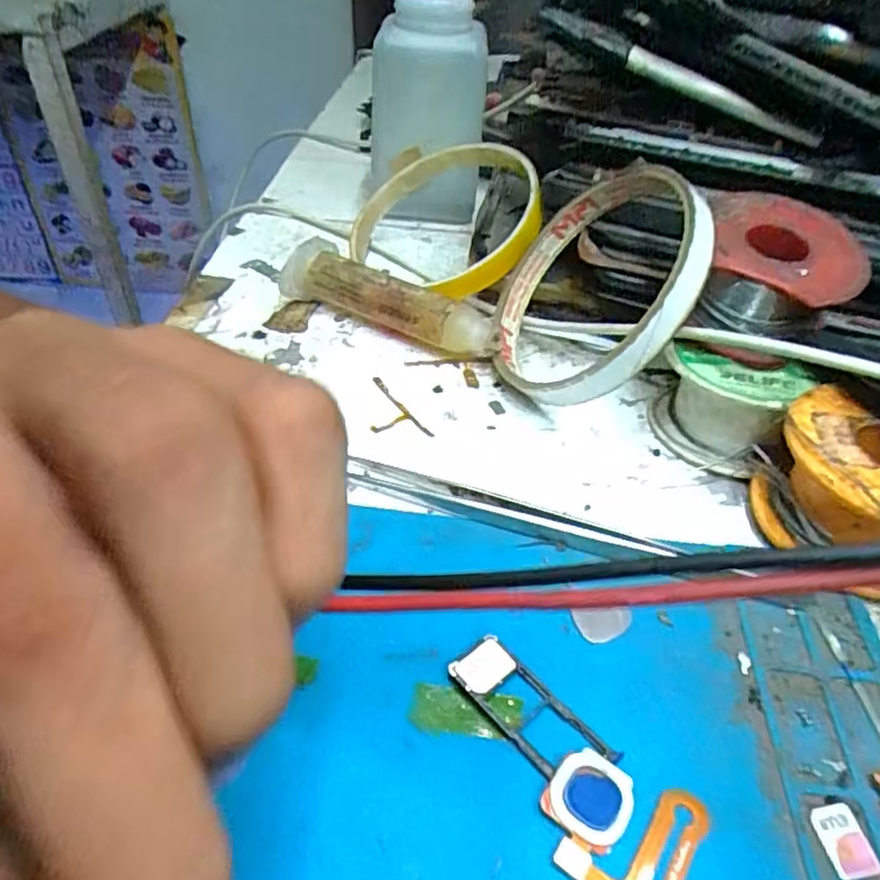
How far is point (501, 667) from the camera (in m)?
0.148
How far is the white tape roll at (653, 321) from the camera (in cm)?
22.8
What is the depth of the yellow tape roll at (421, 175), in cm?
28.9
